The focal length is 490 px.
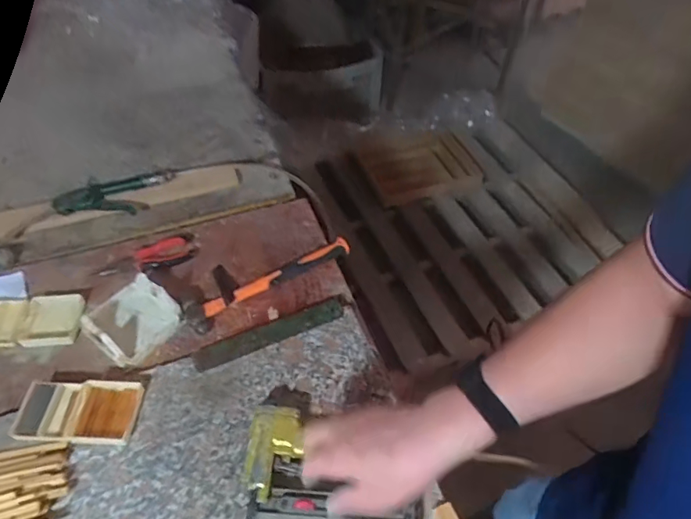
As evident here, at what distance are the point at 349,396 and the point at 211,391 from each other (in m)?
0.183

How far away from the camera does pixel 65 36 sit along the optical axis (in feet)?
3.797

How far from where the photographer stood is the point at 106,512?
0.556 metres

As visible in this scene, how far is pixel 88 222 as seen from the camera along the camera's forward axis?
2.767 feet

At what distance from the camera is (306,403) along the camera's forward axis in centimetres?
63.6

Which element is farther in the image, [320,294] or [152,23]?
[152,23]

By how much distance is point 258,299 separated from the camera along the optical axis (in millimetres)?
749

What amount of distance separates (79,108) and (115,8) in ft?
1.093

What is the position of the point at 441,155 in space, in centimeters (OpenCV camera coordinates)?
(42.9, -46.8, 219.3)

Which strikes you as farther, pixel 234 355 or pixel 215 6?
pixel 215 6

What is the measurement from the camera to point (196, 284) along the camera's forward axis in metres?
0.783

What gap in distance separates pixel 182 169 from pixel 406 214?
3.229 ft

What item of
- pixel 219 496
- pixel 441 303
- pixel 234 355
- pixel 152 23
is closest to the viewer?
pixel 219 496

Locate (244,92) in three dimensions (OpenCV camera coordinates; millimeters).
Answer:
(-233, -383, 1123)

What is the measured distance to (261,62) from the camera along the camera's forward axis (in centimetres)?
240.2

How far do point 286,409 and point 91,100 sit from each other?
0.759m

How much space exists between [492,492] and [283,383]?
33.1 cm

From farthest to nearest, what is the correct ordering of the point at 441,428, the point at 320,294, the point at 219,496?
the point at 320,294 → the point at 219,496 → the point at 441,428

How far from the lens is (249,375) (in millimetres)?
666

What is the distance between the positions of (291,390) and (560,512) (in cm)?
34.1

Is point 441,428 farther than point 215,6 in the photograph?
No

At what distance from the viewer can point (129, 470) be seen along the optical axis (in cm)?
58.5

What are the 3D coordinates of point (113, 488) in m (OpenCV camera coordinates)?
(-0.271, 0.267, 0.572)
